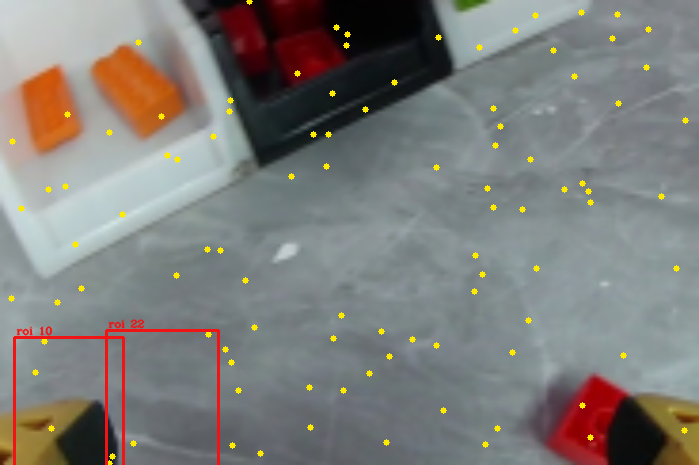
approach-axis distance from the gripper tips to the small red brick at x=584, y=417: 6.8 cm.
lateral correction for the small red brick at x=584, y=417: Right 8.6 cm.
